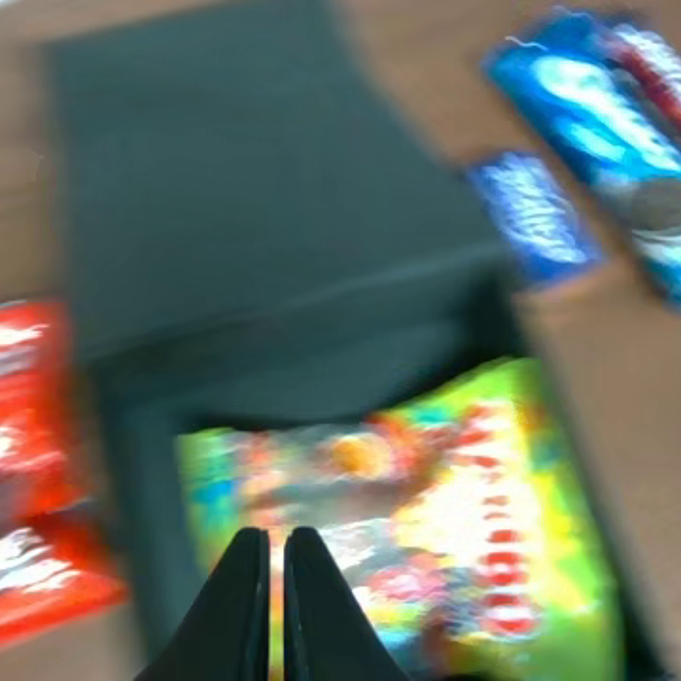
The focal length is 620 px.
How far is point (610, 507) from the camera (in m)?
0.316
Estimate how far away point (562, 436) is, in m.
0.274
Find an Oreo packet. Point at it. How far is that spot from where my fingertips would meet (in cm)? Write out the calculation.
Where the fingertips would meet: at (267, 558), depth ≈ 9.5 cm
Oreo packet: at (530, 210), depth ≈ 33.6 cm
Ahead = object depth − fingertip depth = 33.6 − 9.5 = 24.1 cm
Right of the fingertips ≈ 14.2 cm
Down from the fingertips ≈ -10.5 cm
Distance = √(ahead² + right² + down²) = √(24.1² + 14.2² + (-10.5)²) = 29.9 cm
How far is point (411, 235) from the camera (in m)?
0.272
